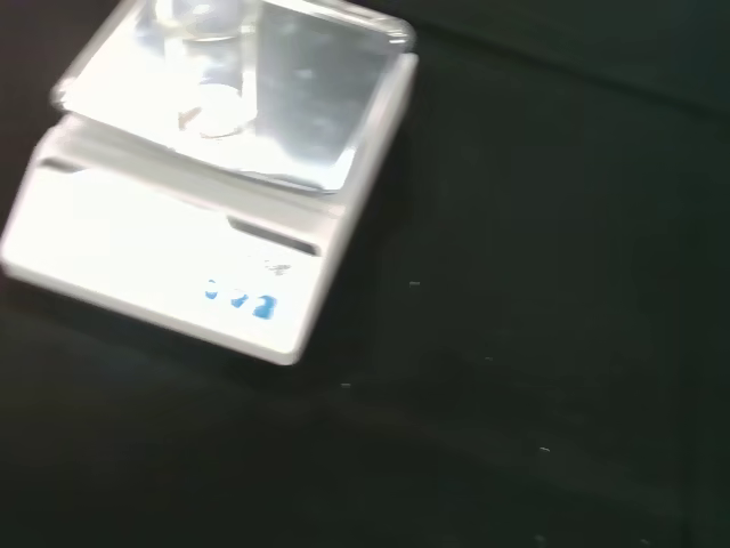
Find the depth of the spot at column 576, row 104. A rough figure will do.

58 cm

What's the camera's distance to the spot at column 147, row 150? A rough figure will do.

42 cm

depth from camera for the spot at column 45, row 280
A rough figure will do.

42 cm

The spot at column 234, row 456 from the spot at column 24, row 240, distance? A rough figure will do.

18 cm

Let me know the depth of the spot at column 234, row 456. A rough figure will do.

40 cm

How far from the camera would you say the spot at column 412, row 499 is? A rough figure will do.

40 cm

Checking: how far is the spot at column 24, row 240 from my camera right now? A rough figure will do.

42 cm

